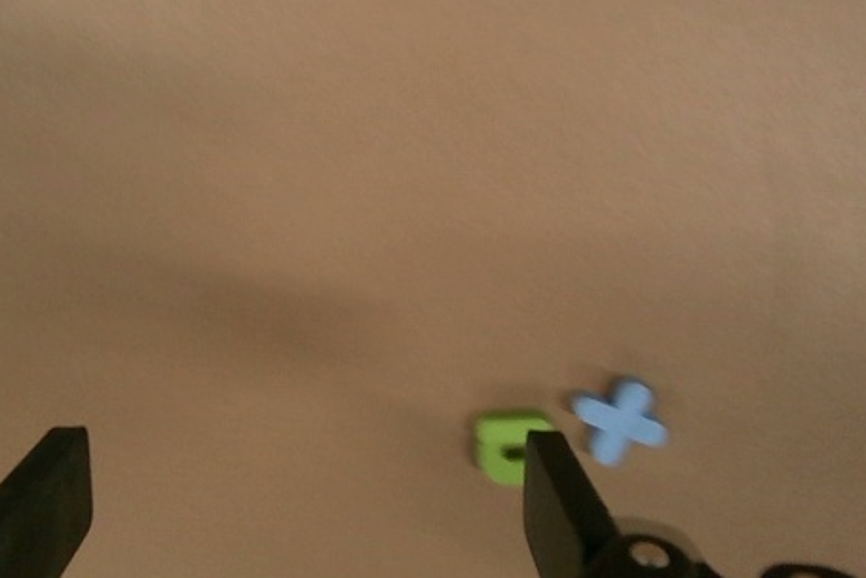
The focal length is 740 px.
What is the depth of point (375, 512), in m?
0.262
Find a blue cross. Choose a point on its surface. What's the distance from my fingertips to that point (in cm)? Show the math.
Where the fingertips would meet: pixel (307, 471), depth ≈ 16.4 cm
Blue cross: pixel (620, 421), depth ≈ 24.2 cm
Forward = object depth - fingertip depth = 24.2 - 16.4 = 7.8 cm
Right of the fingertips ≈ 9.8 cm
Down from the fingertips ≈ 1.3 cm
Straight-line distance = √(forward² + right² + down²) = √(7.8² + 9.8² + 1.3²) = 12.6 cm
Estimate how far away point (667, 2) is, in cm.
23.1
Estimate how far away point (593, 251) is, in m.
0.243
